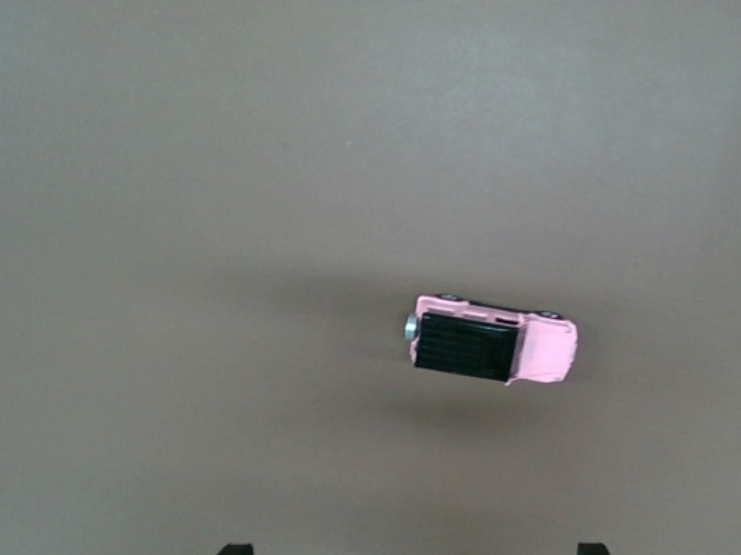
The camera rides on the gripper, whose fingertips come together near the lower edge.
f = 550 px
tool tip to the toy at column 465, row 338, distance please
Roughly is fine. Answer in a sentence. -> The straight-line distance between the gripper tips and the toy at column 465, row 338 is 24 cm.
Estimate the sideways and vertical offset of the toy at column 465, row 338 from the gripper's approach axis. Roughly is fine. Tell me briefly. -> Move 2 cm right and 5 cm up.
